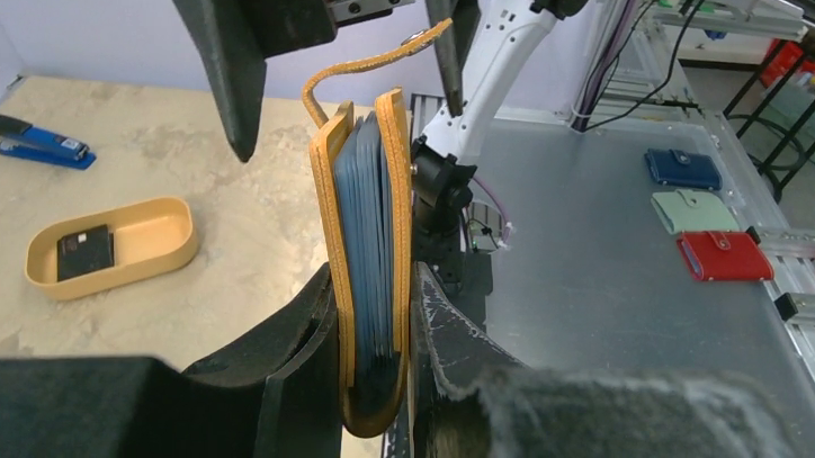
Operator: How much distance lies between the tan oval tray @ x=150, y=224 and the card holder @ x=693, y=210, point to point?
Robot: They're about 79.6 centimeters apart.
Operator: Need depth of the card holder @ x=693, y=210 from the camera.
Robot: Around 73.4 centimeters.
Operator: Need depth of the tan oval tray from the camera.
Robot: Roughly 66.3 centimeters from the viewpoint.
Operator: What's the physical length of the card holder @ x=693, y=210?
Robot: Somewhere around 11.4 centimeters.
